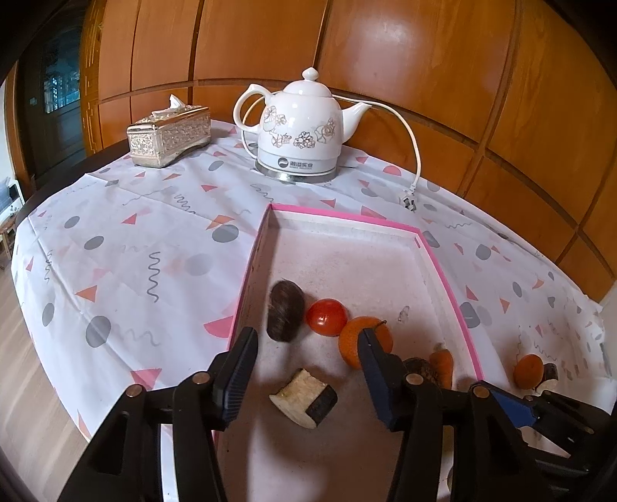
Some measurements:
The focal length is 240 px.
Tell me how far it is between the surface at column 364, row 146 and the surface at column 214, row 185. 13 inches
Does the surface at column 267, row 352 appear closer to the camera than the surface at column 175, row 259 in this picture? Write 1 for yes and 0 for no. 1
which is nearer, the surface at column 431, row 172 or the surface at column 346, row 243 The surface at column 346, row 243
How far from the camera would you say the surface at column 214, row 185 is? 13 inches
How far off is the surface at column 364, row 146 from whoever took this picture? 18 inches
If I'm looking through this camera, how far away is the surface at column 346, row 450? 5 inches
